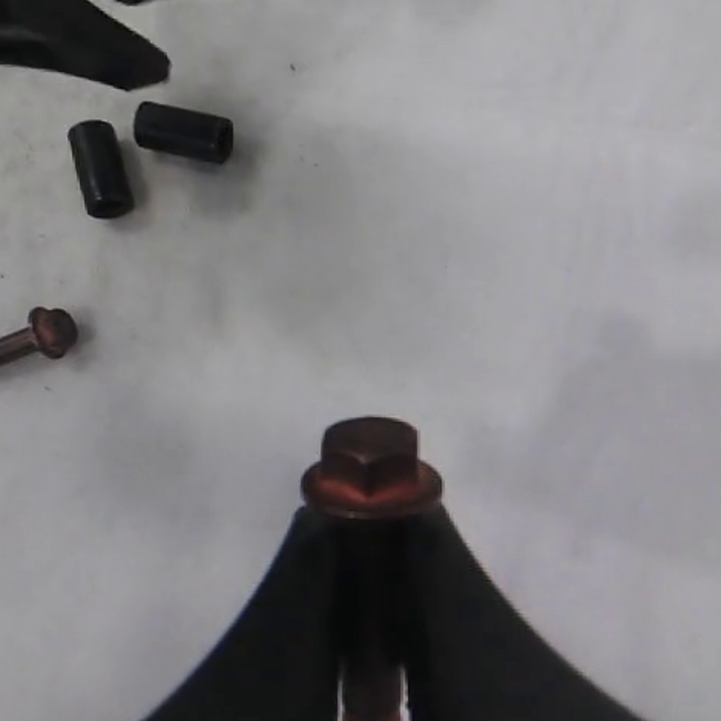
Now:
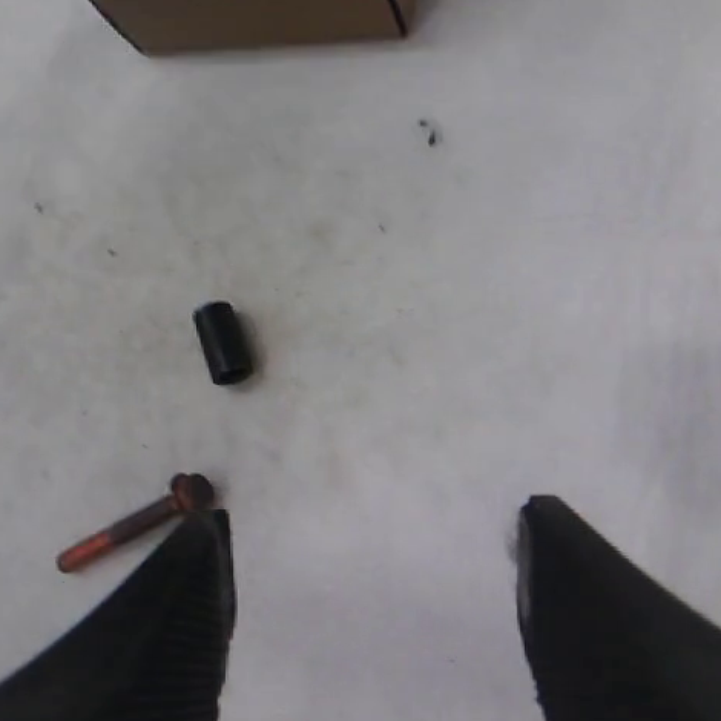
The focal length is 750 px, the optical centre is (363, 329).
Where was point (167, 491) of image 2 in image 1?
[25, 325]
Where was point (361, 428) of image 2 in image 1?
[249, 276]
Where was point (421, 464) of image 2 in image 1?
[308, 315]
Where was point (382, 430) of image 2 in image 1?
[272, 279]
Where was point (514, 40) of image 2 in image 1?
out of view
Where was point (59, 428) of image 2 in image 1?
out of view
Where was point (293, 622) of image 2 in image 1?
[157, 466]
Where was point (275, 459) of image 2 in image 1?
[152, 300]
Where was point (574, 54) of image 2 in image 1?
out of view
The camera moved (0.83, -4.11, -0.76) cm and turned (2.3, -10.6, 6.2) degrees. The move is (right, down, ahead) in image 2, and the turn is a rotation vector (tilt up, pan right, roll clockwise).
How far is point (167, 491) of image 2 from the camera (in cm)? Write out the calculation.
In image 1: (25, 325)
Lens distortion: small
Without the rotation = (25, 325) rotated by (-2.3, 10.6, -6.2) degrees = (183, 382)
Shift in y = 382 − 491 = -109 px
Pixels from centre = 382 − 329 = 53 px
Depth = (focal length × move down − pixels from centre × move ahead) / shift = (750 × (-4.11) − 53 × (-0.76)) / (-109) = (-3082.5 − (-40.28)) / (-109) = -3042.22 / (-109) = 27.9 cm
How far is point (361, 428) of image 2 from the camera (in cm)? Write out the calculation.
In image 1: (249, 276)
Lens distortion: small
Without the rotation = (249, 276) rotated by (-2.3, 10.6, -6.2) degrees = (385, 312)
Shift in y = 312 − 428 = -116 px
Pixels from centre = 312 − 329 = -17 px
Depth = (focal length × move down − pixels from centre × move ahead) / shift = (750 × (-4.11) − (-17) × (-0.76)) / (-116) = (-3082.5 − 12.92) / (-116) = -3095.42 / (-116) = 26.7 cm
